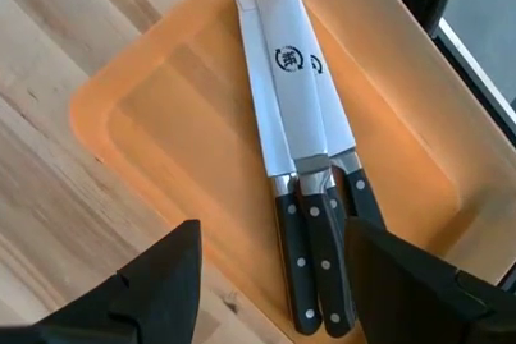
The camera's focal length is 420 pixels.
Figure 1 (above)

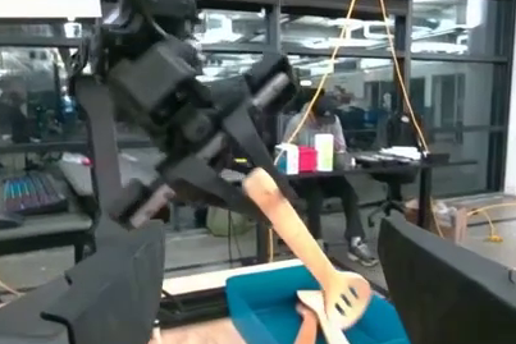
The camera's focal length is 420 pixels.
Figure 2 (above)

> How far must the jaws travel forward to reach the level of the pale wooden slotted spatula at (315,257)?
The pale wooden slotted spatula at (315,257) lies ahead of the gripper tips, along the gripper axis, by 0.140 m.
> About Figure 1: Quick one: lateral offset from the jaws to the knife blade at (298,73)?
The lateral offset of the knife blade at (298,73) from the gripper fingertips is 0.027 m right.
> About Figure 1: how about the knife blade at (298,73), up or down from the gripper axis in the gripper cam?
Going by the hand-eye camera, the hand must shift toward the knife blade at (298,73) up.
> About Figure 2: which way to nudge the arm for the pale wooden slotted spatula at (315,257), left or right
Compared with the jaws, the pale wooden slotted spatula at (315,257) is off to the right.
